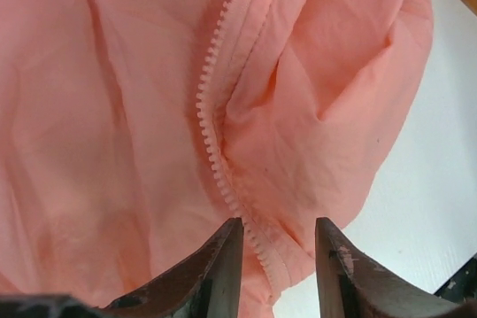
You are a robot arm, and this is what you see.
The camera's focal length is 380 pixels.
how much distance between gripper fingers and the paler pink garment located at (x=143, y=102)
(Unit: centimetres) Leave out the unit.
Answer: 7
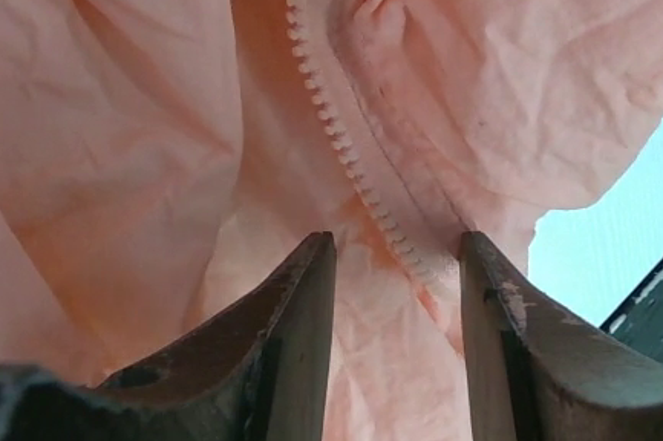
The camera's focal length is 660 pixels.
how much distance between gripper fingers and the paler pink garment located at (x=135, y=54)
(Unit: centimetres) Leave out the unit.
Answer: 7
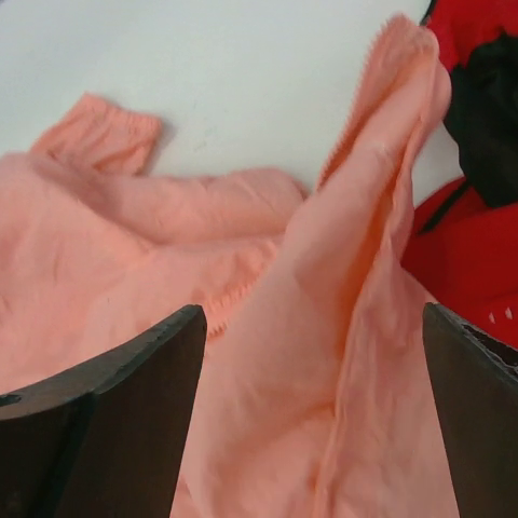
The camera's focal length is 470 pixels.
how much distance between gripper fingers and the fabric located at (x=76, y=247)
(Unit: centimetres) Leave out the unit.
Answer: 24
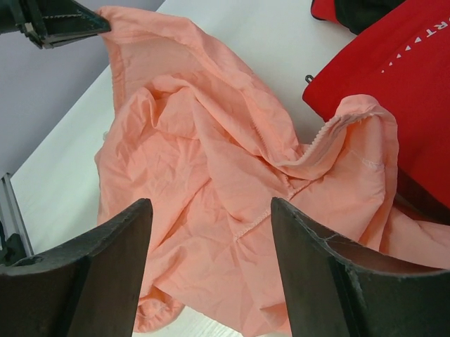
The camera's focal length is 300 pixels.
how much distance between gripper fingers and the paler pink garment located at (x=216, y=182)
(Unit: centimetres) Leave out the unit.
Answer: 17
